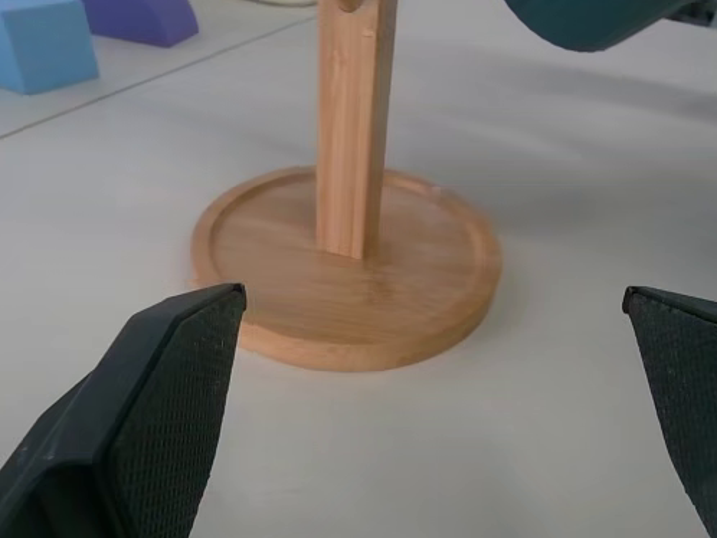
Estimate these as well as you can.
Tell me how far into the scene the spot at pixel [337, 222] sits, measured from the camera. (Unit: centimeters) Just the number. 22
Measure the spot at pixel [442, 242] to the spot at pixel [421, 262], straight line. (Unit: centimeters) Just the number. 2
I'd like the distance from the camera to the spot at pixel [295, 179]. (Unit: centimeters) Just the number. 27
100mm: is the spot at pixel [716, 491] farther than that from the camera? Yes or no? no
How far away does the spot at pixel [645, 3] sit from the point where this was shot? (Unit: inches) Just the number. 7
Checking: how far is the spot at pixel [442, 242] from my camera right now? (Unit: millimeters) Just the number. 240
